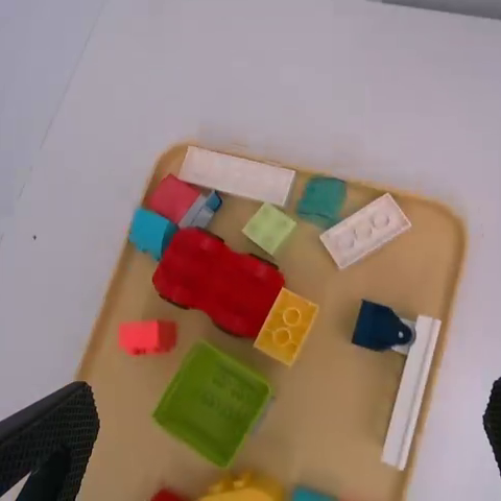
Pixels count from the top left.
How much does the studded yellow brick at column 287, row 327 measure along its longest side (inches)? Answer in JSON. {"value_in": 2}
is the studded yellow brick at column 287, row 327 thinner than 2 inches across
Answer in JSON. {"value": true}
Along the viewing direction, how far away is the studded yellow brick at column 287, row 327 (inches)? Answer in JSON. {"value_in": 12}
